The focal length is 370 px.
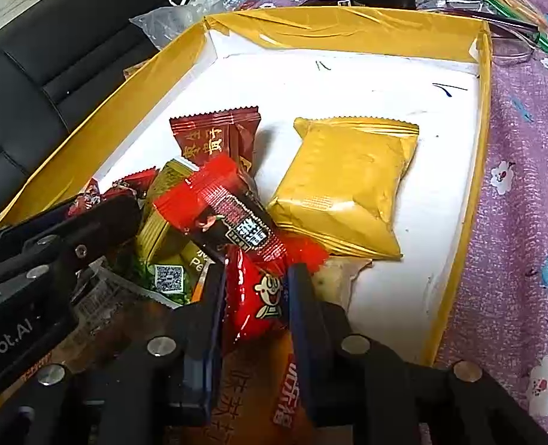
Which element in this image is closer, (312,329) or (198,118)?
(312,329)

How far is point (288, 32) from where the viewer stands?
253 mm

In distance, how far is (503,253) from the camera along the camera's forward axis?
0.448 feet

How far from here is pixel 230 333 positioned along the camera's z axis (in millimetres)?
113

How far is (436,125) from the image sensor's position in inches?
7.39

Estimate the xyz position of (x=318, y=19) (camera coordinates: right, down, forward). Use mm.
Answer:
(34, -145, 235)

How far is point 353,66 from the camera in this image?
0.784ft

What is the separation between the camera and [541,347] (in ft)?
0.328

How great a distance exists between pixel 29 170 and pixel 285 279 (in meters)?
0.973

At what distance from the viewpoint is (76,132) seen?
0.215m

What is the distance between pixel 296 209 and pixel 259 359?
0.058 m

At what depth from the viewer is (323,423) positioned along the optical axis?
71mm

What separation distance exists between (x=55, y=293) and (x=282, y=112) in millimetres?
184

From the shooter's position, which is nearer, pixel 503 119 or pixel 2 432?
pixel 2 432

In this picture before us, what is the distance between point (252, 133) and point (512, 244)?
0.465ft

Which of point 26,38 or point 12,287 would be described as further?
point 26,38

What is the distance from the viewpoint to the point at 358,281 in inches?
5.82

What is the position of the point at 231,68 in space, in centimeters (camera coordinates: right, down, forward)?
(-3.4, -12.5, 28.0)

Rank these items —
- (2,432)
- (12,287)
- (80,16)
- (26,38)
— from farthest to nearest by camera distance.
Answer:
(80,16) > (26,38) > (12,287) > (2,432)

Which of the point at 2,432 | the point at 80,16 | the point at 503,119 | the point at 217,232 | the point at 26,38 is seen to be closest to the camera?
the point at 2,432

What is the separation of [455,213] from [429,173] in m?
0.027

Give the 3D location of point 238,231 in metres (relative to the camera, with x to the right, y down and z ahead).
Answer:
(-0.013, 0.003, 0.133)

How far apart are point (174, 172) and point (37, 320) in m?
0.105
